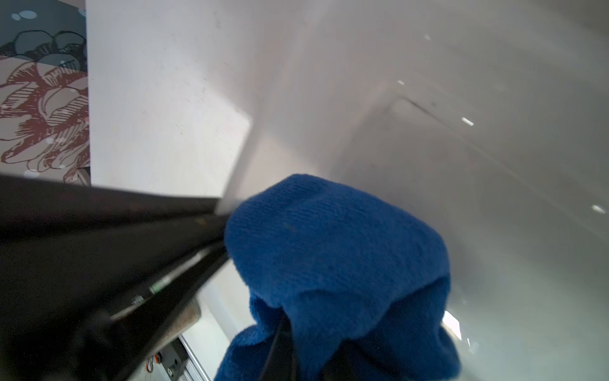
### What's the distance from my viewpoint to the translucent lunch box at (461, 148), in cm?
About 9.7 centimeters from the camera.

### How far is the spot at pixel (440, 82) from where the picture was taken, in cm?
That's 9.7 centimeters.

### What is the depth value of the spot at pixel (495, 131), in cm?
9.0 centimeters from the camera.

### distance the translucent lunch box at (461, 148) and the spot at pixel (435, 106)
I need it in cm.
The distance is about 2.2 centimeters.

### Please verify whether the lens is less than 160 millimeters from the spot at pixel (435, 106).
yes

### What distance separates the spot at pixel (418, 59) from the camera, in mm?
Approximately 100 millimeters.

